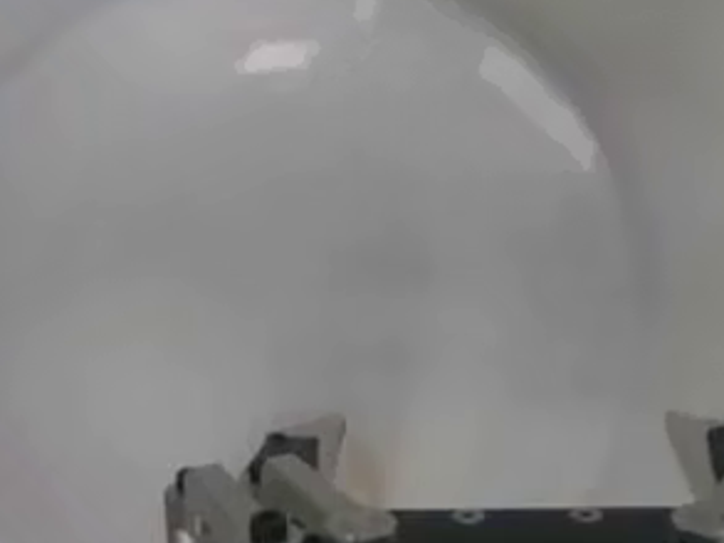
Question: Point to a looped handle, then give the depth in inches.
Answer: I can't see the looped handle here.

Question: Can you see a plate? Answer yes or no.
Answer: yes

